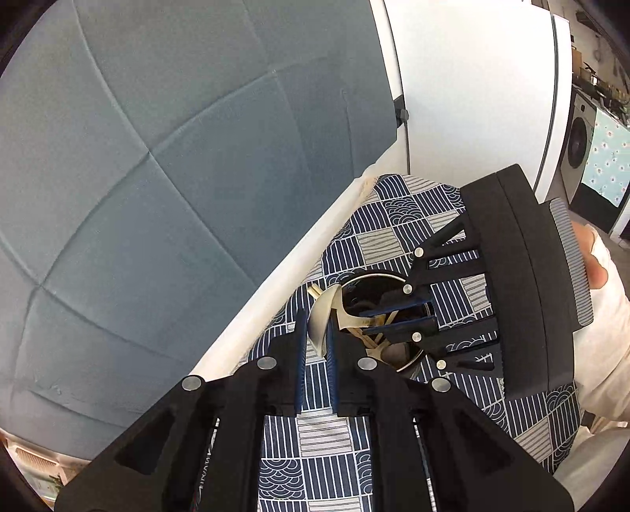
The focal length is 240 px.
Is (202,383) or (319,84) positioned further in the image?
(319,84)

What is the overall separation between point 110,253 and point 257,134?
25.1 centimetres

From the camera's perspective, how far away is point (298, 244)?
1.593 ft

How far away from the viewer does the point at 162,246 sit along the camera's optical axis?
0.262m

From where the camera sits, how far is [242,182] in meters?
0.323

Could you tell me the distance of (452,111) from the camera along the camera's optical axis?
0.524m

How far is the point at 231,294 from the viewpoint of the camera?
0.390m

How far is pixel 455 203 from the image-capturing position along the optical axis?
1.479 ft

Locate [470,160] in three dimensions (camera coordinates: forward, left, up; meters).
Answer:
(0.602, -0.492, 0.301)

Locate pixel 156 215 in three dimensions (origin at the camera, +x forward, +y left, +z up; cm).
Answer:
(24.2, 18.8, 4.8)

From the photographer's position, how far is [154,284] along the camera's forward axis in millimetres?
268

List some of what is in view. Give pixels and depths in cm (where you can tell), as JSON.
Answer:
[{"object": "white fridge", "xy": [473, 99], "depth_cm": 44.9}, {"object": "bowl", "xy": [325, 315]}, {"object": "holder", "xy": [370, 282], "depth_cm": 23.2}]

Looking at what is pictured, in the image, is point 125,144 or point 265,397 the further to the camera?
point 125,144

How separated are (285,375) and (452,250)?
0.438 feet

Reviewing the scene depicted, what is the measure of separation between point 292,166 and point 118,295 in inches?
13.00

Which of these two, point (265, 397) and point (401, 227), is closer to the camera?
point (265, 397)

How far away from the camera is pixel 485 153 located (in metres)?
0.548

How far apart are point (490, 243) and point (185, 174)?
11.84 inches
